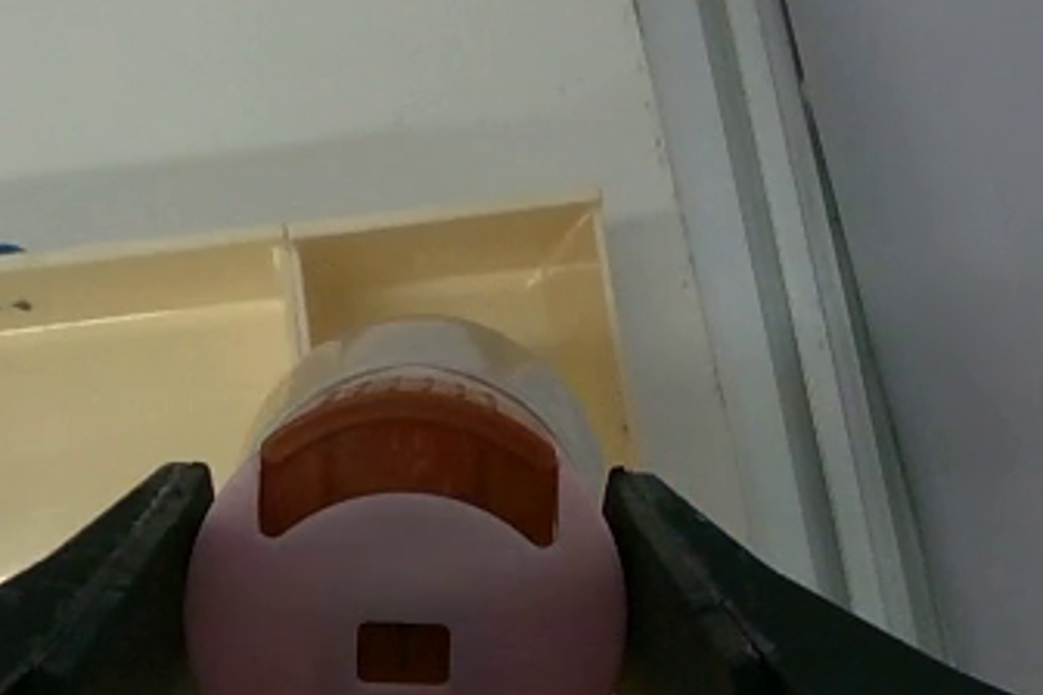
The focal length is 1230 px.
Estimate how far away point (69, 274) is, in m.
0.29
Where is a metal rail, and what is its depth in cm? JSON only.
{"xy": [758, 203], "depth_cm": 38.5}
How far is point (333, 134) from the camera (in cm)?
36.0
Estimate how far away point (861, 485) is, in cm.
38.2
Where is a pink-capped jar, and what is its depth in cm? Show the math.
Pixel: (408, 634)
Edges: (190, 573), (619, 573)
Apparent span = 619 − 190 = 429 px
Physical span ≈ 4.3 cm
Depth = focal length × physical span / apparent span = 1230 × 4.3 / 429 = 12.3 cm
